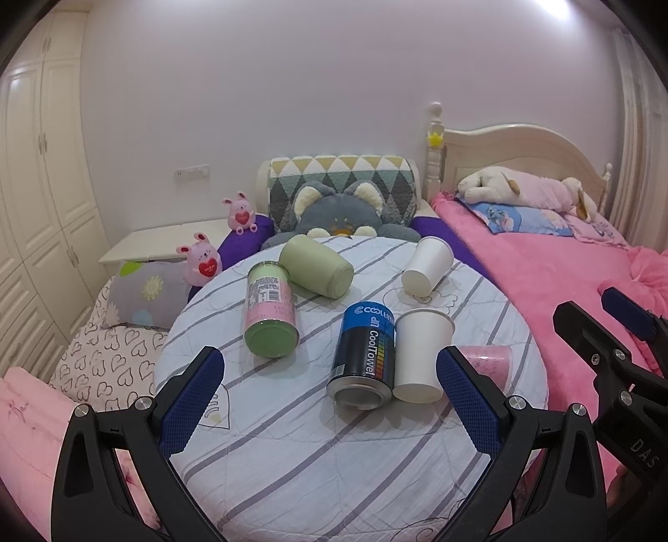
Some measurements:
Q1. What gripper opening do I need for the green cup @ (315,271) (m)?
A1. about 0.073m

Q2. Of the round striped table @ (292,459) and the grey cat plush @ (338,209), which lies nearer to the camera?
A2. the round striped table

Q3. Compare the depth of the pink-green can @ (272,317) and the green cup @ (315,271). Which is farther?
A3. the green cup

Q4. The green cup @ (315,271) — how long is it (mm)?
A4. about 121mm

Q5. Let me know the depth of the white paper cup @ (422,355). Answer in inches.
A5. about 9.3in

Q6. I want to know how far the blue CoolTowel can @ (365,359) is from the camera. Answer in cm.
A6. about 23.1cm

